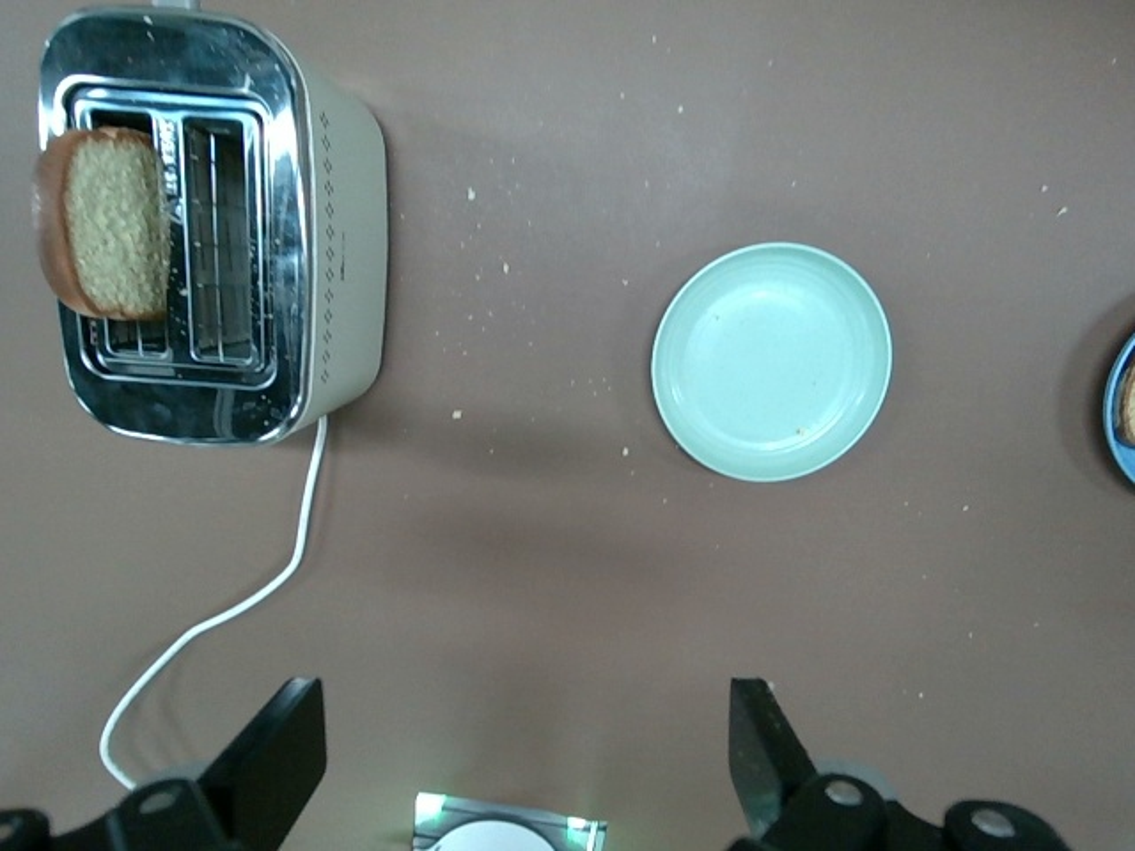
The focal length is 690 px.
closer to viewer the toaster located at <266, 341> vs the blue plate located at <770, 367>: The toaster.
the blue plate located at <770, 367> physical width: 20 centimetres.
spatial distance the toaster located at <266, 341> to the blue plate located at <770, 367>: 39 centimetres.
